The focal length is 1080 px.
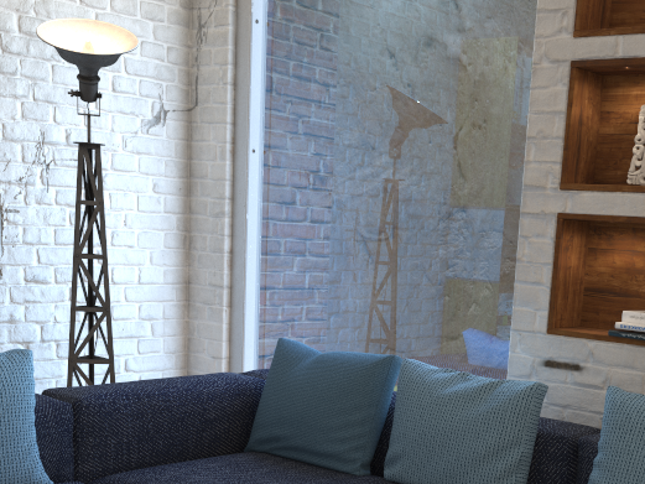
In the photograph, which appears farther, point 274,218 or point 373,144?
point 274,218

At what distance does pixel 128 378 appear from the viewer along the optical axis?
182 inches

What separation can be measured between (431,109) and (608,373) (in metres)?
1.29

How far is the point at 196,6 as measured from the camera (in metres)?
4.81

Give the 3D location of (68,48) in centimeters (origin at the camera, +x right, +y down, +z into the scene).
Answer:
(-86, -63, 404)

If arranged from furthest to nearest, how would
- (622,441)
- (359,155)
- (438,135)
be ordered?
(359,155), (438,135), (622,441)

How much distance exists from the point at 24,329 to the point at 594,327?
218 centimetres

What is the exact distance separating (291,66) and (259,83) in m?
0.18

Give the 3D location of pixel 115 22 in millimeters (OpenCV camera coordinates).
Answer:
(-786, -816, 4569)

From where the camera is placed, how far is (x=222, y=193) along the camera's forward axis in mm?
4697

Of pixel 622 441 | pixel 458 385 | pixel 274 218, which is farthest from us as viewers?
pixel 274 218

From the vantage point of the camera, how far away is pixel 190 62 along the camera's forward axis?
15.9ft

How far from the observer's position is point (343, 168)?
4362mm

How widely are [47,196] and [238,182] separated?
0.77 meters

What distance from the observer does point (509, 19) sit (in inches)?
152

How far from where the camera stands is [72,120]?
14.5 ft

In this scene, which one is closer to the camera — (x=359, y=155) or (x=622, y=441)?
(x=622, y=441)

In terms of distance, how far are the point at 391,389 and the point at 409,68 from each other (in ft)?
4.26

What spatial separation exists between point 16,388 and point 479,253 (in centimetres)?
170

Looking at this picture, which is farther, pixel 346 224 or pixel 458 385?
pixel 346 224

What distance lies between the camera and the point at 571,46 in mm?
3367

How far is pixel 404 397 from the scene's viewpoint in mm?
3280

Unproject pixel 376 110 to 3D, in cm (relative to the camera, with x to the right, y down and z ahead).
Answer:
(21, -48, 425)
